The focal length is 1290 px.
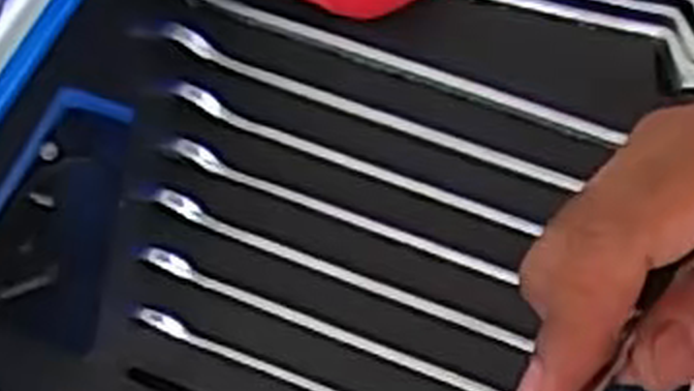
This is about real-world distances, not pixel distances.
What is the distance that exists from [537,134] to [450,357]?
12.8cm

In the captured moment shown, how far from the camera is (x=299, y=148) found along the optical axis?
0.673 meters

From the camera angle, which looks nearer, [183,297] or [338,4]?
[183,297]

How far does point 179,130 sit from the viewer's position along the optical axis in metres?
0.670

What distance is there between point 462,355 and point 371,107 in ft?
0.472

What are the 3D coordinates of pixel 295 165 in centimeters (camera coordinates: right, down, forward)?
(-2.6, -1.5, 66.8)

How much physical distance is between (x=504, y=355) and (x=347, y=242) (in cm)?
9.7

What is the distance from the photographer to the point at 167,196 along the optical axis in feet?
2.152

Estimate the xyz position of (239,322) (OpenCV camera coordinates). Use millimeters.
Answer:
(-51, 61, 635)

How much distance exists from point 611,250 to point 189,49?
443mm

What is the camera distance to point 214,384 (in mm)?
623

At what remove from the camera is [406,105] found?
2.233 ft

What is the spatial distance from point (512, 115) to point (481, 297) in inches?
4.04

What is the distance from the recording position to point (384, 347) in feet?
2.052

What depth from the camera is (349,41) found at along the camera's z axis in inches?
27.33

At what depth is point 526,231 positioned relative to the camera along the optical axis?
2.113 feet

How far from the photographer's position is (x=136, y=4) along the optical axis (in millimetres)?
711

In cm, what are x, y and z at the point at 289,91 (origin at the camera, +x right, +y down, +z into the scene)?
(-3.0, -5.5, 68.6)

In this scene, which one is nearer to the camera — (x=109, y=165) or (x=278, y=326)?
(x=278, y=326)

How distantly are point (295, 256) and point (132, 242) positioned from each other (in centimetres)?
7.9
